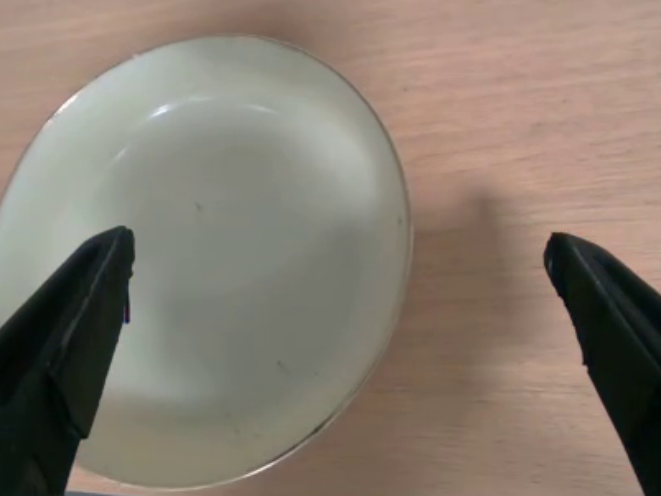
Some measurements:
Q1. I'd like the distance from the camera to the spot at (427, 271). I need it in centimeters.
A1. Around 19.1cm.

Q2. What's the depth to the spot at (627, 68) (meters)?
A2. Looks like 0.201m.

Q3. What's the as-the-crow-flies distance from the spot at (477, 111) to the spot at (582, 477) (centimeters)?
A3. Roughly 12.9cm in a straight line.

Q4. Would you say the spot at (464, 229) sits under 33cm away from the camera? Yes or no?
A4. Yes

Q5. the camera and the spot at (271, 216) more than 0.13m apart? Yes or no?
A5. Yes

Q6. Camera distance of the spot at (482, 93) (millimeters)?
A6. It's 205mm away.

